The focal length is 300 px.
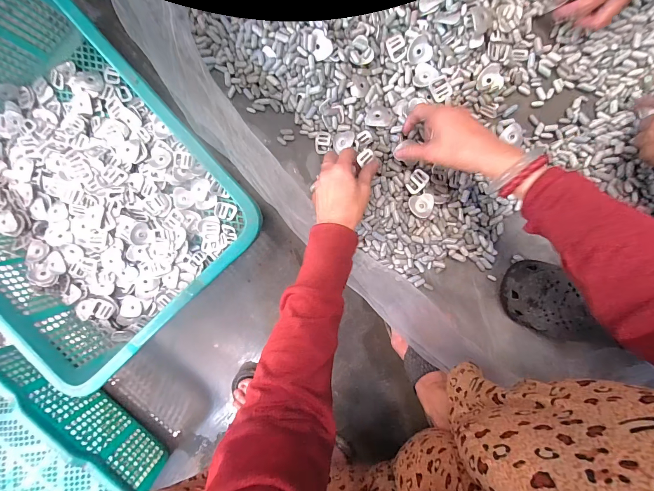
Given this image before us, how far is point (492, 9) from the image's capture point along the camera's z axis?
409mm

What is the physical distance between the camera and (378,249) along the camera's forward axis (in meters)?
0.46

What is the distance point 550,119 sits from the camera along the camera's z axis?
0.45m

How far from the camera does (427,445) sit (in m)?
0.34

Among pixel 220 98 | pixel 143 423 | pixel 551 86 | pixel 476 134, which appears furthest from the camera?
pixel 143 423

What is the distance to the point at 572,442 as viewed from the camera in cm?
15.3

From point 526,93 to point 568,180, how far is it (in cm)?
24.5

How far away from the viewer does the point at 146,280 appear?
1.591 feet

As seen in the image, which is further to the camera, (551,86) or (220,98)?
(551,86)

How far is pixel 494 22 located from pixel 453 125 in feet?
0.69

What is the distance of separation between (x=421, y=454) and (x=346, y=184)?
1.031 ft

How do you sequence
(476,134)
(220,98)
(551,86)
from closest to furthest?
(476,134), (220,98), (551,86)

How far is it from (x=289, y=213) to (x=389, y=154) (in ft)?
0.55

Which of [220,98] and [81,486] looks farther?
[81,486]

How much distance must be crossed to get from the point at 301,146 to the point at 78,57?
38.4cm

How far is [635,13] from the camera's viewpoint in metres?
0.41

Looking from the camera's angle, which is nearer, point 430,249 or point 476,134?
point 476,134

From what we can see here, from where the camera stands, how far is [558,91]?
1.436 feet

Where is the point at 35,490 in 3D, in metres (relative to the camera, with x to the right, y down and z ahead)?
(-0.534, 0.449, 0.557)

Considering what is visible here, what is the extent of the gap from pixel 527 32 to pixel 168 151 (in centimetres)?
55.2

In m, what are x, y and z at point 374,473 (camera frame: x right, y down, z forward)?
(0.061, 0.294, 0.392)

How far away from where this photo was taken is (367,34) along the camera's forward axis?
16.82 inches

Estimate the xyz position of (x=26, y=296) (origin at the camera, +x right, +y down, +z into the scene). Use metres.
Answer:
(-0.443, 0.074, 0.448)
